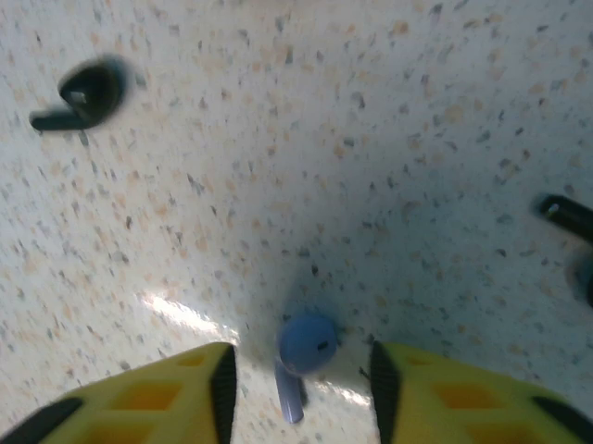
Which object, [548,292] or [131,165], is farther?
[131,165]

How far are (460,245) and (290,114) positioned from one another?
5.5cm

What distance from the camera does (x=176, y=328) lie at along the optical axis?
4.44 inches

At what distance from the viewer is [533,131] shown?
8.4cm

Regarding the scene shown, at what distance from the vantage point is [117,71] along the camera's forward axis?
10.7 centimetres

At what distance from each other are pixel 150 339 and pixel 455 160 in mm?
104

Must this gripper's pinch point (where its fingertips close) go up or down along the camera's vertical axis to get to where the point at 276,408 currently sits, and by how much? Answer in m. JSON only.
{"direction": "down", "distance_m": 0.020}

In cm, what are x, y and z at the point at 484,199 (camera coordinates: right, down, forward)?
(4.5, -0.6, 8.8)

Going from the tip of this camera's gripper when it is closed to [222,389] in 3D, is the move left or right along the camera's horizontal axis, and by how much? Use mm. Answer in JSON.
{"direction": "left", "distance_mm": 18}

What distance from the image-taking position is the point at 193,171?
4.13 inches

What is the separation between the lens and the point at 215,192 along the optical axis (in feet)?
0.34

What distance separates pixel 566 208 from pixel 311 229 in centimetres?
6.0

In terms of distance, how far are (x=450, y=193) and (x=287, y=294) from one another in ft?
0.17

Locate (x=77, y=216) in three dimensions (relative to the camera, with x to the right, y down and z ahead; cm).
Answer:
(-7.1, -0.3, 11.6)

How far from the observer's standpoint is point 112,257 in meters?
0.12

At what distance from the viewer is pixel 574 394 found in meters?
0.09

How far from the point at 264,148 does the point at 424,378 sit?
0.07 meters

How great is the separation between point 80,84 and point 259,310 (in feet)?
0.26

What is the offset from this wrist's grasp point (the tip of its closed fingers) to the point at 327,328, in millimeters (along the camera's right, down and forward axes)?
(7, -7, 4)

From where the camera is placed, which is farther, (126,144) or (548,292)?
(126,144)

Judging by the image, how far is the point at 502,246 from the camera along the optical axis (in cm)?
8.8

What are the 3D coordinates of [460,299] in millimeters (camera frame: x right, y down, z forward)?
(41, 19, 92)

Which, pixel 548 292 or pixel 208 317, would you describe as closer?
pixel 548 292

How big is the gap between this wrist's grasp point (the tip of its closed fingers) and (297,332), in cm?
0.7

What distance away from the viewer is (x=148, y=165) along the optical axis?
108 mm
